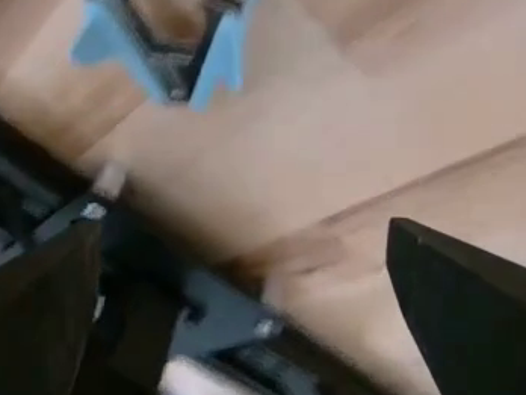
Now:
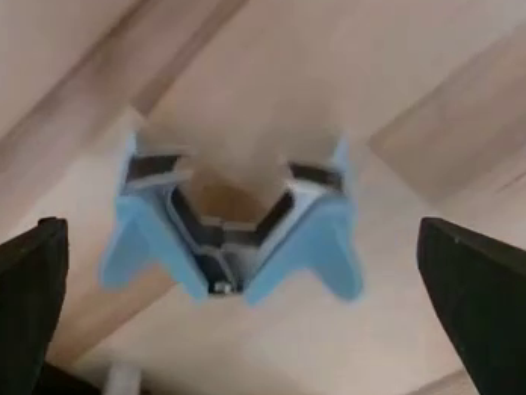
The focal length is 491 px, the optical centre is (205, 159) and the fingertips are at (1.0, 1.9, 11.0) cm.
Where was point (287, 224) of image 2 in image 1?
[208, 37]
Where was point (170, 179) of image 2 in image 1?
out of view
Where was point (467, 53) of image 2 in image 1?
out of view
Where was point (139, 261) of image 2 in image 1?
[103, 55]
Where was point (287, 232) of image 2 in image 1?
[208, 43]
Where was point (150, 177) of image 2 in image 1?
out of view
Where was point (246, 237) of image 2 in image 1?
[187, 49]
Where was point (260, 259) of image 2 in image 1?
[196, 68]
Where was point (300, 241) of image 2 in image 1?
[215, 50]
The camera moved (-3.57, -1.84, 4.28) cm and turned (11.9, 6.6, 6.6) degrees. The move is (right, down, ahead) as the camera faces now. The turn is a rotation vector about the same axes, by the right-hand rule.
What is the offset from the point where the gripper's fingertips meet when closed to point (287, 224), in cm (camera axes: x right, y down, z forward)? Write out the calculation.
In image 1: (208, 37)
Lens distortion: small
Corrected for the turn = (208, 37) rotated by (-11.9, -6.6, -6.6) degrees = (144, 144)
Disparity in x = 144 - 287 = -143 px
Pixels from centre = 144 - 205 = -61 px
Depth = (focal length × move right - pixels from centre × move ahead) / disparity = (491 × (-3.57) - (-61) × 4.28) / (-143) = (-1752.87 - (-261.08)) / (-143) = -1491.79 / (-143) = 10.4 cm
Right of the camera = (x - centre x) × depth / focal length = (287 - 205) × 10.4 / 491 = 1.7 cm
Down from the camera = (y - centre y) × depth / focal length = (224 - 159) × 10.4 / 491 = 1.4 cm
From the fingertips = (right, down, depth) - fingertips = (1.7, 1.4, 10.4) - (1.0, 1.9, 11.0) = (0.7, -0.5, -0.6) cm
Between the fingers? yes
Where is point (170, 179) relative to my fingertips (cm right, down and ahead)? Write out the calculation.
In image 1: out of view, so can't triangulate
Depth by eye ≈ 9.3 cm
Right of the camera = (x - centre x) × depth / focal length = (170 - 205) × 9.3 / 491 = -0.7 cm
Down from the camera = (y - centre y) × depth / focal length = (179 - 159) × 9.3 / 491 = 0.4 cm
From the fingertips = (right, down, depth) - fingertips = (-0.7, 0.4, 9.3) - (1.0, 1.9, 11.0) = (-1.7, -1.5, -1.7) cm
Between the fingers? no
